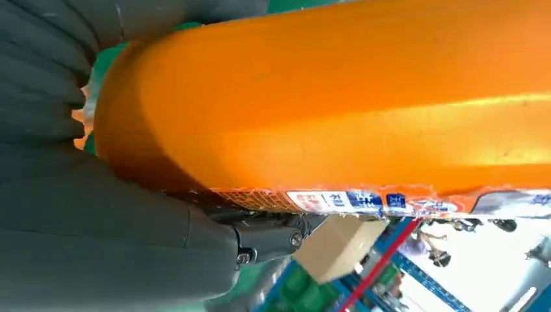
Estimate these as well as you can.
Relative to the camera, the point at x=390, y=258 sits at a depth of 2.22 meters.
